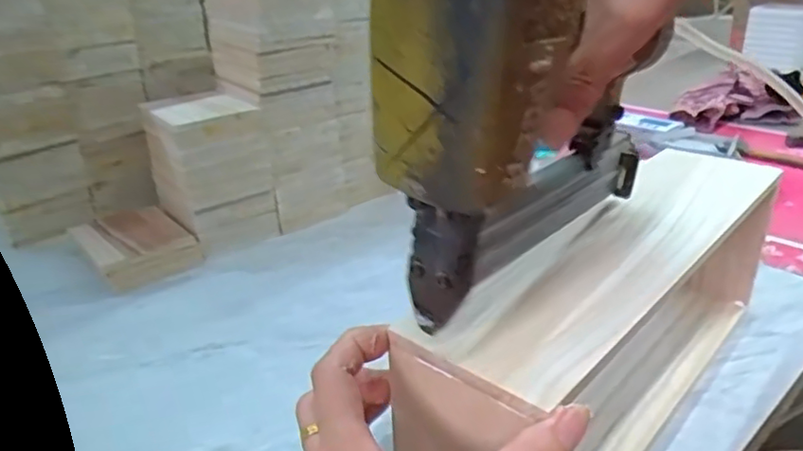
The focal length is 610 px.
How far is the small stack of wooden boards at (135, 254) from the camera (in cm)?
61.3
